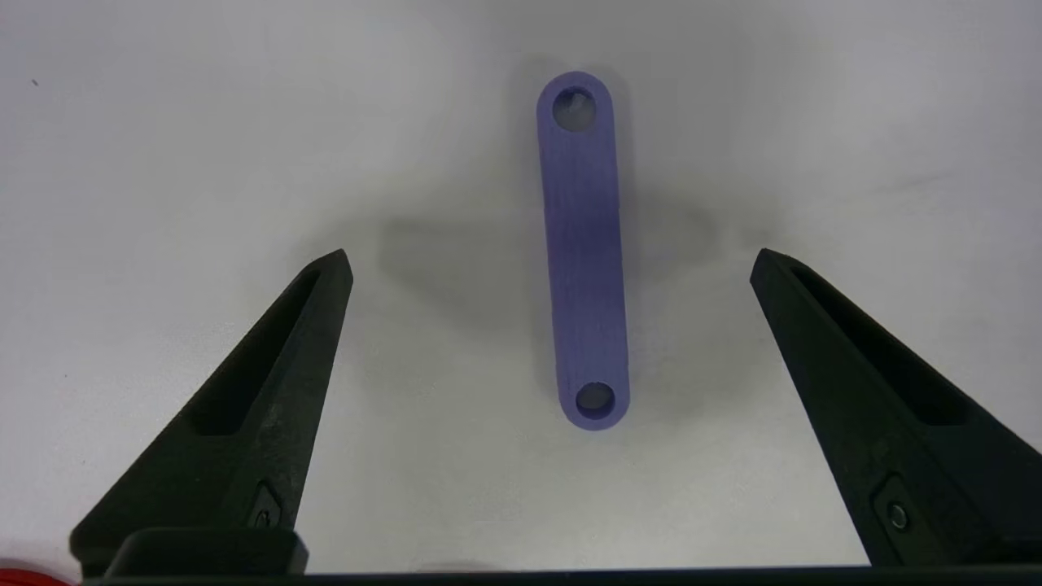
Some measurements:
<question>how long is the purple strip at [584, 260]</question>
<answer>I make the purple strip at [584, 260] about 8.8 centimeters.</answer>
